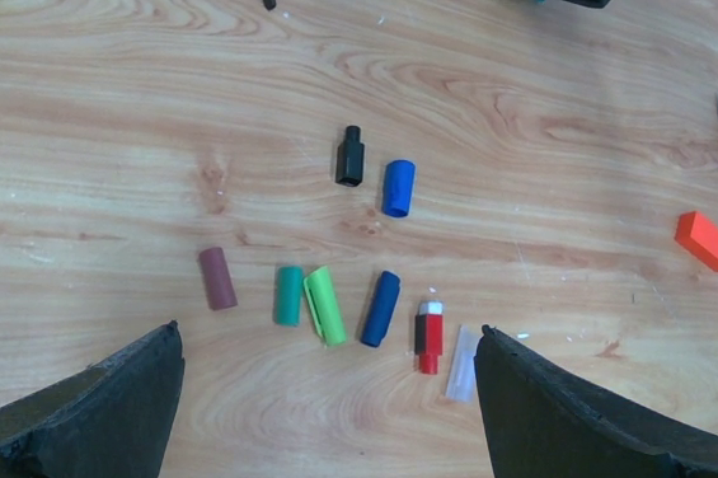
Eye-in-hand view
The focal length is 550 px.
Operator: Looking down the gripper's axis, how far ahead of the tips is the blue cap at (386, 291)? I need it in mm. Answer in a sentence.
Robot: The gripper's remaining advance to be level with the blue cap at (386, 291) is 103 millimetres.
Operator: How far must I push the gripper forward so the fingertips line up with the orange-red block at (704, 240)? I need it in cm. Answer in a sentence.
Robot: The gripper's remaining advance to be level with the orange-red block at (704, 240) is 19.9 centimetres.
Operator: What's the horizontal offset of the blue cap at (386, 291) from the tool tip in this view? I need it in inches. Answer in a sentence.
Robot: The arm's lateral step to align the jaws with the blue cap at (386, 291) is 1.2 inches right.
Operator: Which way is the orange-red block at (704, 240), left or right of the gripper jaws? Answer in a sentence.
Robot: Measured against the claw, the orange-red block at (704, 240) lies right.
